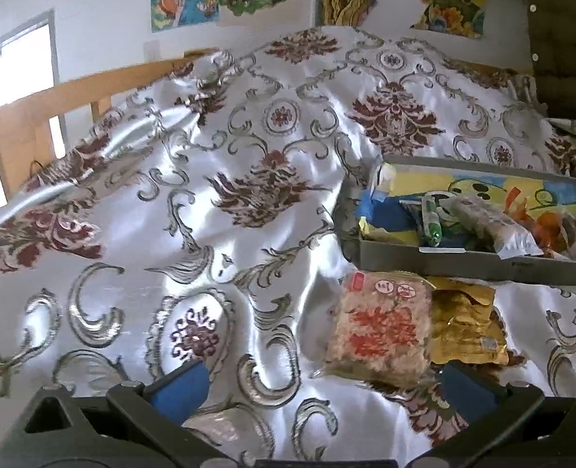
Tell me by how much the grey tray at (481, 267) is farther from the camera than the gold foil pack at (464, 330). A rough figure will do.
Answer: It's 61 millimetres deeper.
Roughly how far is the satin bedspread at (177, 243) from the grey tray at (481, 267) in the actual scene? A rough figure will do.
Answer: About 297 millimetres, straight-line.
From where this photo was taken, how far away is the spot at pixel (112, 367)? A rough figure will do.
Answer: It's 208 millimetres away.
What is the depth value of the satin bedspread at (177, 243)? A rough figure will do.
Answer: Roughly 347 millimetres.
The spot at pixel (255, 126) vs the spot at pixel (413, 405): how much deeper into the scene is the first? A rough figure will do.
Answer: Something like 374 millimetres.
Between the spot at pixel (337, 256) and the spot at pixel (417, 125), which is at greater depth?
Answer: That would be the spot at pixel (417, 125).
Which of these is closer to the viewer: the spot at pixel (379, 334) or the spot at pixel (396, 267)?
Answer: Should be the spot at pixel (379, 334).
If you measured straight from the spot at pixel (396, 267) to the gold foil pack at (464, 330) with a ruler, what would you get? A rough figure will do.
Answer: About 107 millimetres apart.
